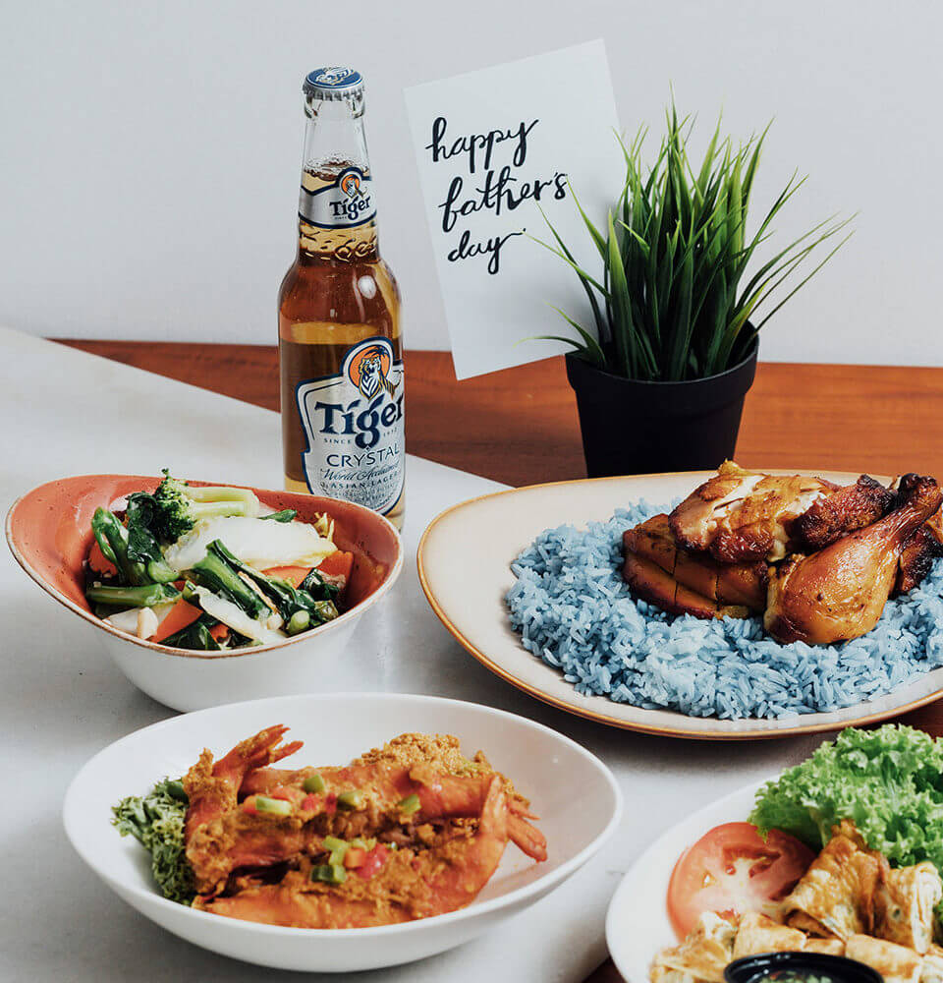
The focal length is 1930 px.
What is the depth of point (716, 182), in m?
1.12
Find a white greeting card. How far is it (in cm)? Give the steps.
Location: (506, 197)
Opposite edges: (491, 371), (532, 58)
Apparent size = √((532 - 491)² + (371 - 58)²) = 316 px
Real size ≈ 18.3 cm
Depth = focal length × real size / apparent size = 1930 × 18.3 / 316 = 111.8 cm
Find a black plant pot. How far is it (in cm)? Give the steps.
Location: (657, 419)
Opposite edges: (581, 423), (740, 415)
Apparent size = √((740 - 581)² + (423 - 415)²) = 159 px
Real size ≈ 9.1 cm
Depth = focal length × real size / apparent size = 1930 × 9.1 / 159 = 110.5 cm
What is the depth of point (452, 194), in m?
1.09
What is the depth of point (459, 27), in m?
1.35
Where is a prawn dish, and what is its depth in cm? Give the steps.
Location: (332, 832)
Opposite edges: (123, 832), (535, 829)
Apparent size = √((535 - 123)² + (832 - 829)²) = 412 px
Real size ≈ 16.7 cm
Depth = focal length × real size / apparent size = 1930 × 16.7 / 412 = 78.2 cm
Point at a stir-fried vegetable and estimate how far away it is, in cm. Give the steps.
Location: (209, 572)
Opposite edges: (89, 558), (345, 580)
Apparent size = √((345 - 89)² + (580 - 558)²) = 257 px
Real size ≈ 12.3 cm
Depth = focal length × real size / apparent size = 1930 × 12.3 / 257 = 92.4 cm
